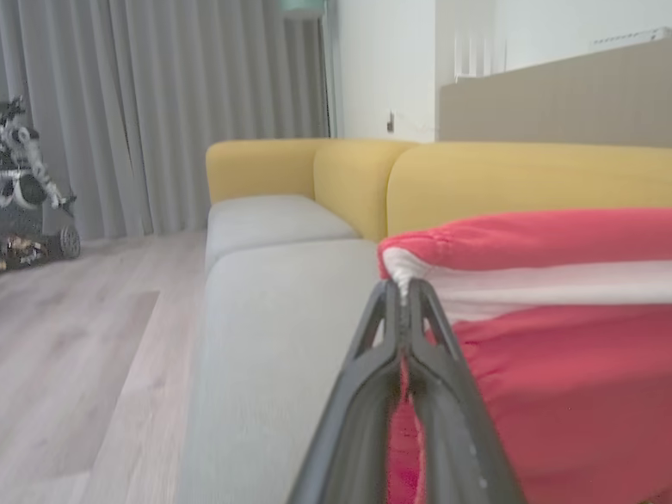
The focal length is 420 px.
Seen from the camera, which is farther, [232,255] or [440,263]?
[232,255]

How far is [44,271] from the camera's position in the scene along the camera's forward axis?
261.3 cm

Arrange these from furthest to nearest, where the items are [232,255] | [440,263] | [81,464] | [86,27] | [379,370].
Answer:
[86,27] → [232,255] → [81,464] → [440,263] → [379,370]

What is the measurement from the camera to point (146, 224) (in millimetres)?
3401

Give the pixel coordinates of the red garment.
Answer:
(624, 359)

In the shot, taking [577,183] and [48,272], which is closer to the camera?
[577,183]

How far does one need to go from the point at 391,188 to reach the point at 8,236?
2.422 meters

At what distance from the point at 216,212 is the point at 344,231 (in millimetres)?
898

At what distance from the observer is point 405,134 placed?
6.581 ft

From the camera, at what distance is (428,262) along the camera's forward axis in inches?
4.57

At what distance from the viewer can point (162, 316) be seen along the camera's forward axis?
1.835 m

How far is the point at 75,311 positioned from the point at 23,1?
7.476 feet

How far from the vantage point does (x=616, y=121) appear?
0.872 m

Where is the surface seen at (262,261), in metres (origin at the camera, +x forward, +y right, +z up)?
(1.255, -0.208, -0.026)

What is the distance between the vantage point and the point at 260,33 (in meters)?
3.291

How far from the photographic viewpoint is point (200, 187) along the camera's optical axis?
3.438 metres

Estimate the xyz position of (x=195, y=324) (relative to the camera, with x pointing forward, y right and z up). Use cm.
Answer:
(174.0, -54.1, -28.6)

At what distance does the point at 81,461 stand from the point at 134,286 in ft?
4.273
